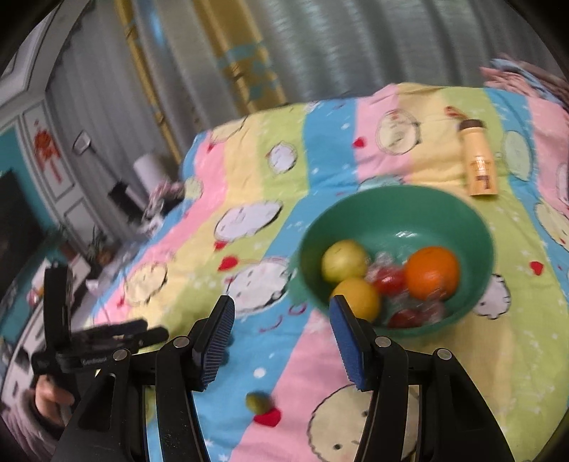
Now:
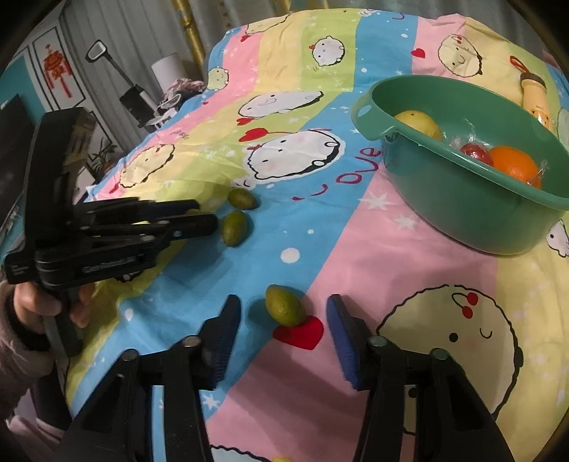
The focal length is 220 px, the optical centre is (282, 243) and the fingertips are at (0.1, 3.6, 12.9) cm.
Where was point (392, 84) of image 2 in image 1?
[325, 214]
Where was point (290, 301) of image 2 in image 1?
[260, 398]
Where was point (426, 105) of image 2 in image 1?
[355, 226]
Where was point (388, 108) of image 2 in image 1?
[322, 243]
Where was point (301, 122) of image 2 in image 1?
[264, 249]
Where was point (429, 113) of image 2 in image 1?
[355, 239]
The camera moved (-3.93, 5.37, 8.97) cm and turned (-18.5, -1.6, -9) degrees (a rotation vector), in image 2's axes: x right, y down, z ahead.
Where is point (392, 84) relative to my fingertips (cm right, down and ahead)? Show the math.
In image 1: (325, 214)
Lens distortion: too large to triangulate
Depth ≈ 15.3 cm
Right of the camera ≈ 10.8 cm
Down from the camera ≈ -15.6 cm
Offset = (right, down, depth) − fingertips = (10.8, -15.6, 15.3) − (0.1, 3.6, 12.9) = (10.7, -19.2, 2.4) cm
If I closed now, would that point be between the fingertips? no
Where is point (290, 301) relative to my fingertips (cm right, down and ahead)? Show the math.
In image 1: (260, 398)
Lens distortion: too large to triangulate
Depth ≈ 11.7 cm
Right of the camera = (x − centre x) × depth / focal length = (290 − 282) × 11.7 / 220 = 0.4 cm
Down from the camera = (y − centre y) × depth / focal length = (301 − 243) × 11.7 / 220 = 3.1 cm
Offset = (right, down, depth) − fingertips = (0.4, 3.1, 11.7) − (0.1, 3.6, 12.9) = (0.3, -0.5, -1.2) cm
If I closed now, would that point be between the fingertips? yes
